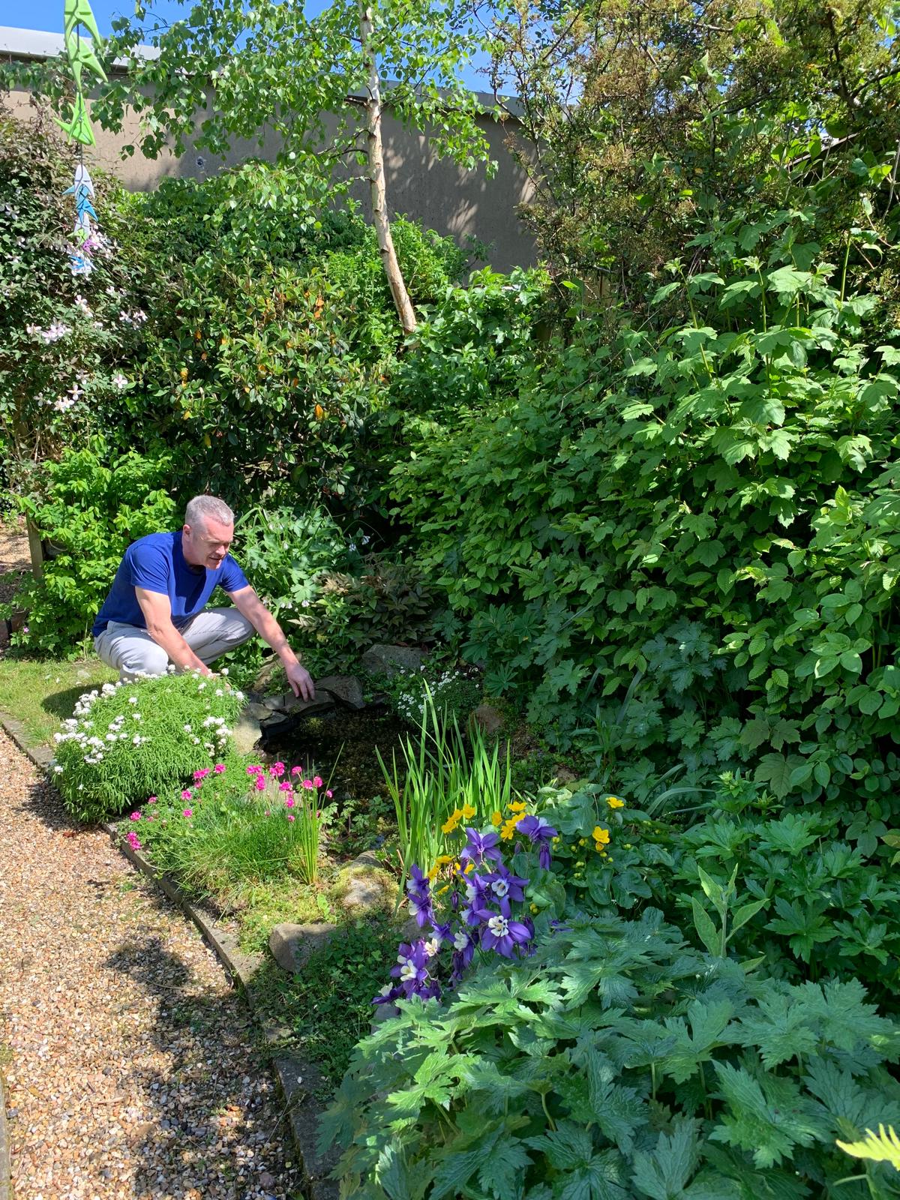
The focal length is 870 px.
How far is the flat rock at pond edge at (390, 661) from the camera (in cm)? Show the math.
Edges: (362, 660), (422, 663)
Real size ≈ 32.0 cm
Size in pixels = sqrt((422 - 362)^2 + (663 - 660)^2) = 60 px
Distance from the camera = focal length * real size / size in pixels = 870 * 32.0 / 60 = 464.0 cm
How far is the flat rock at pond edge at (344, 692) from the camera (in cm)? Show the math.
Edges: (317, 680), (364, 707)
Real size ≈ 27.8 cm
Size in pixels = sqrt((364 - 317)^2 + (707 - 680)^2) = 54 px
Distance from the camera = focal length * real size / size in pixels = 870 * 27.8 / 54 = 447.9 cm
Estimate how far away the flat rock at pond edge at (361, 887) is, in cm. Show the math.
Edges: (352, 861), (391, 908)
Real size ≈ 19.7 cm
Size in pixels = sqrt((391 - 352)^2 + (908 - 861)^2) = 61 px
Distance from the camera = focal length * real size / size in pixels = 870 * 19.7 / 61 = 281.0 cm
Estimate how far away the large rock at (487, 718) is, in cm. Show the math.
Edges: (471, 713), (503, 728)
Real size ≈ 15.8 cm
Size in pixels = sqrt((503 - 471)^2 + (728 - 713)^2) = 35 px
Distance from the camera = focal length * real size / size in pixels = 870 * 15.8 / 35 = 392.7 cm
